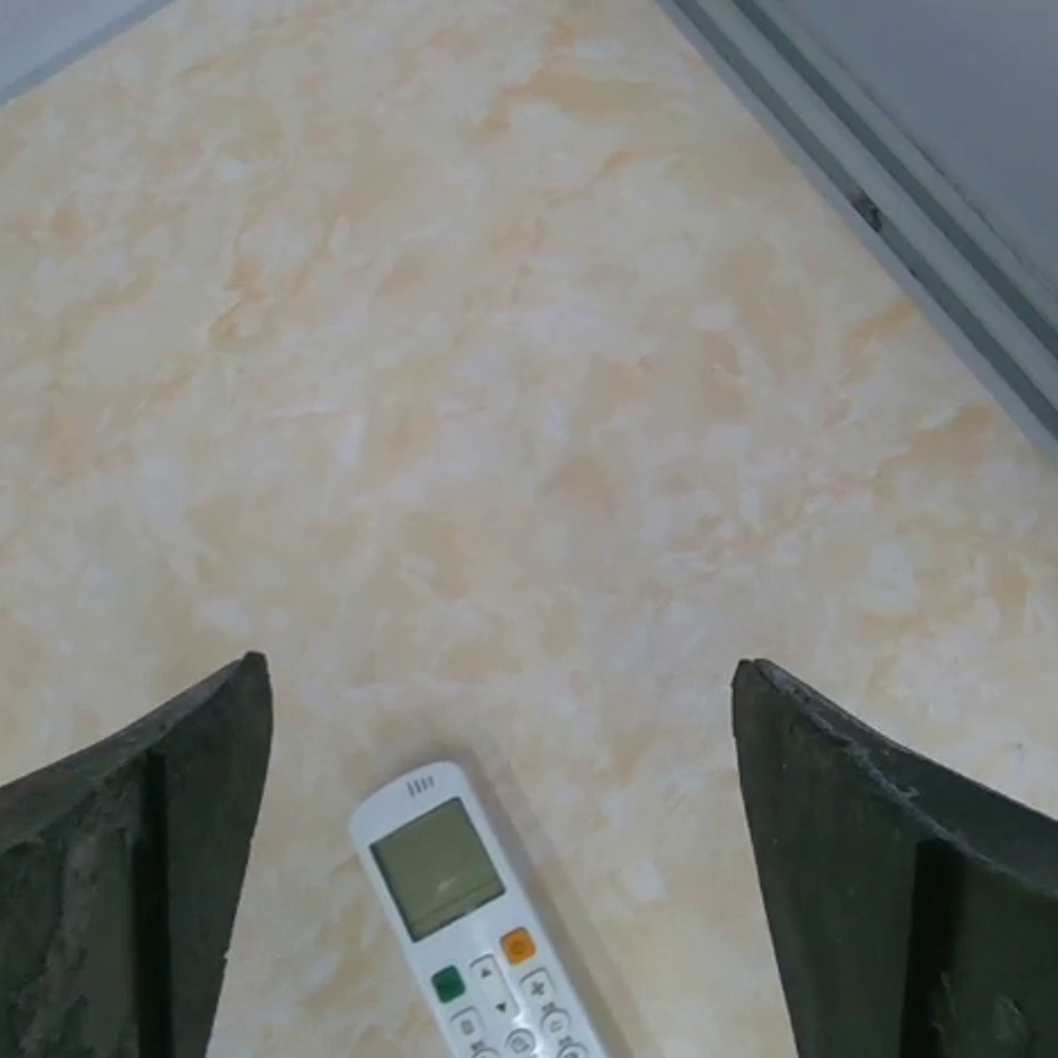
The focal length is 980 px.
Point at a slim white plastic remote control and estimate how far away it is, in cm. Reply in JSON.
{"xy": [522, 1036], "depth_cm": 31.3}
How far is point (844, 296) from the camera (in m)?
0.387
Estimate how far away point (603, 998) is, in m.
0.333
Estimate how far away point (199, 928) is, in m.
0.114
